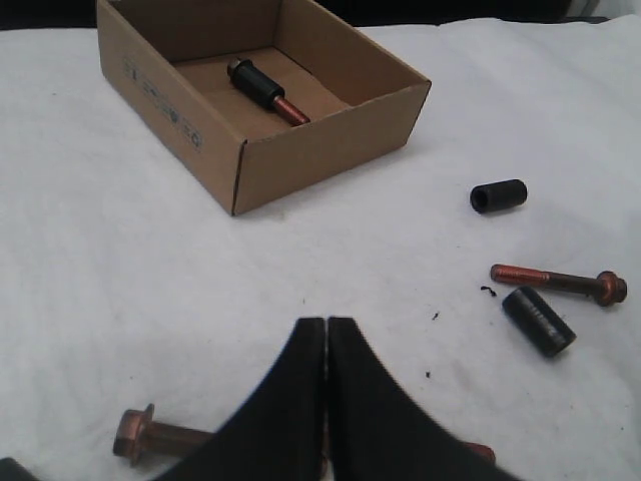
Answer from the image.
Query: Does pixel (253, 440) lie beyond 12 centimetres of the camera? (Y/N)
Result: N
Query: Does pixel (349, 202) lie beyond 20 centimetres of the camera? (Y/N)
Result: Y
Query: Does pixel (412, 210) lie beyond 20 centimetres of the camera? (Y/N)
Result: Y
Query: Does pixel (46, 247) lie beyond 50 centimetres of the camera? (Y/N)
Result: N
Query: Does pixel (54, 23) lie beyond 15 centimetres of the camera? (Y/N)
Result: Y
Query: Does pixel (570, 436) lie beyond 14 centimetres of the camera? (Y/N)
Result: Y
